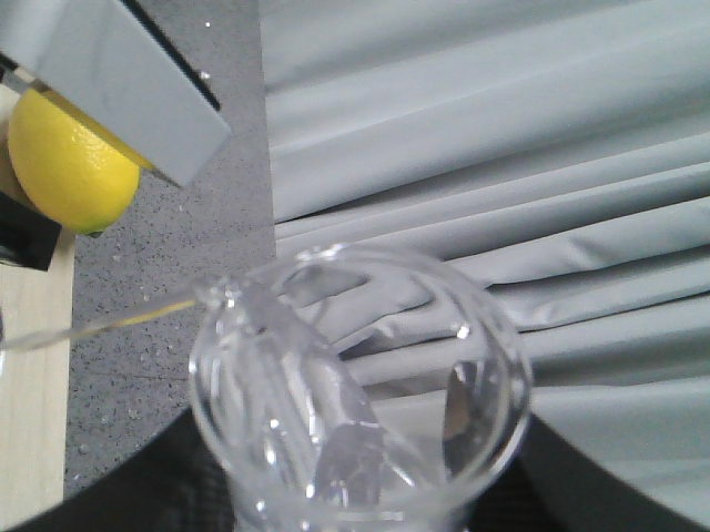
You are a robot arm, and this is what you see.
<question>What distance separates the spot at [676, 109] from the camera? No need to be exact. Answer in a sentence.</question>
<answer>The spot at [676, 109] sits 59 cm from the camera.</answer>
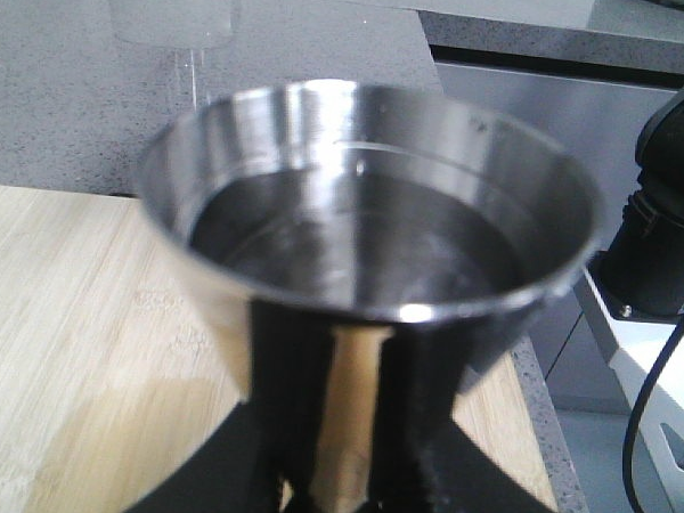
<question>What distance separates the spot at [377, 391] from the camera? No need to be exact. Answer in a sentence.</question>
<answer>The spot at [377, 391] sits 6 cm from the camera.</answer>
